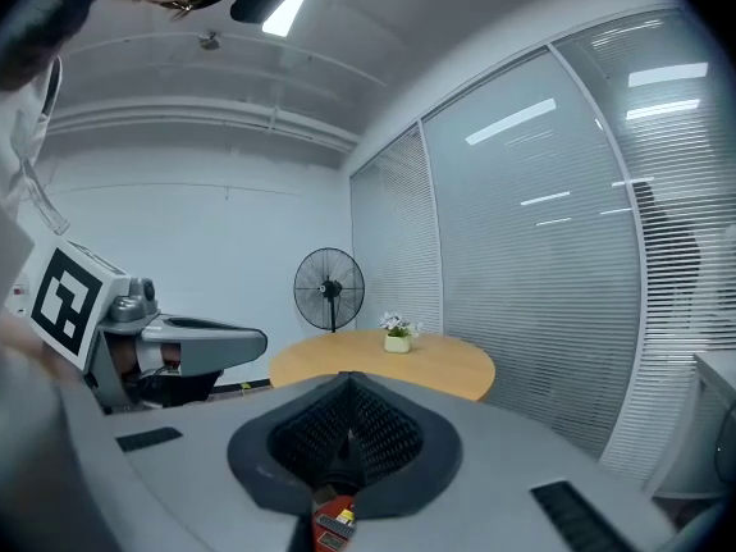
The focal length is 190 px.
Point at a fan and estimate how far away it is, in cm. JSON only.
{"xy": [328, 288], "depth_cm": 181.8}
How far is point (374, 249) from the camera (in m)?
1.822
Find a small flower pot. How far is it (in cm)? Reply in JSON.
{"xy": [396, 346], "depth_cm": 86.4}
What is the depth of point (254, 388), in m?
1.709
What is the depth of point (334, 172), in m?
2.305
